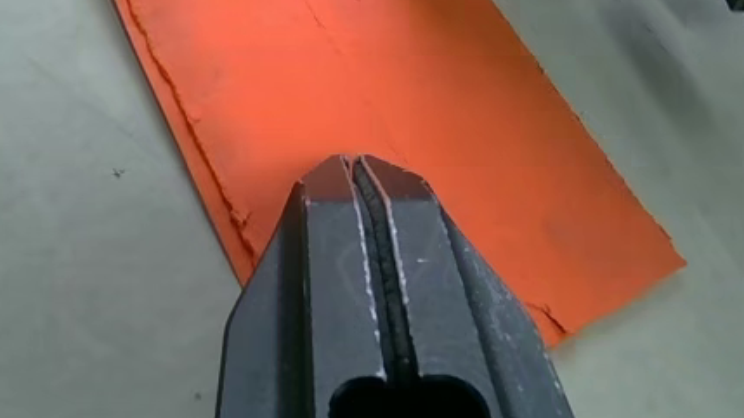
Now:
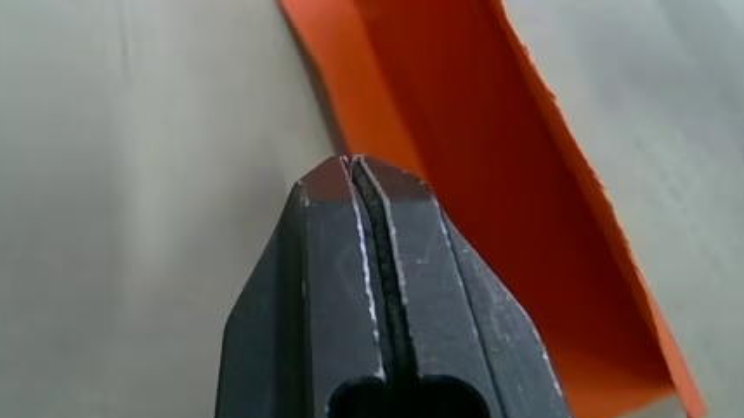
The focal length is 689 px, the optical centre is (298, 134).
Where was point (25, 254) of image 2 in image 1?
out of view
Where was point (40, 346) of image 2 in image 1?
out of view
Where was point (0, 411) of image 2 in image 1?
out of view
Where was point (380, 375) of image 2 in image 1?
on the gripper
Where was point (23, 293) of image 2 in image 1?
out of view
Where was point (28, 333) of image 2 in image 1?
out of view
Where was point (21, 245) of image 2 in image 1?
out of view
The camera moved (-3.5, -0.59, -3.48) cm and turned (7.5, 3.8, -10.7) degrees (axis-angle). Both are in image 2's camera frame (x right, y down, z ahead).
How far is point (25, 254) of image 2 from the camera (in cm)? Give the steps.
Match in image 1: out of view, so can't triangulate
Depth by eye ≈ 10.1 cm
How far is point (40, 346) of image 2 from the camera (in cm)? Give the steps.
Match in image 1: out of view, so can't triangulate
Depth by eye ≈ 9.4 cm
